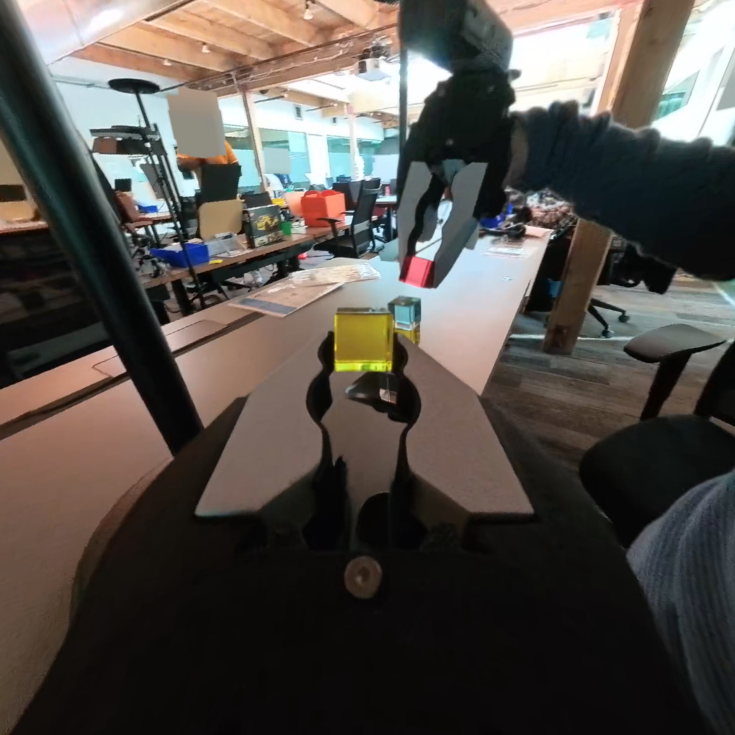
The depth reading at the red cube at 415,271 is 276 millimetres.
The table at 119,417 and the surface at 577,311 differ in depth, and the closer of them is the table at 119,417.
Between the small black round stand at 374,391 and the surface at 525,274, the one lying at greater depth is the surface at 525,274.
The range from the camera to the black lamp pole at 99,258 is 168 millimetres.
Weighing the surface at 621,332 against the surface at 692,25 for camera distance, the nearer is the surface at 621,332.
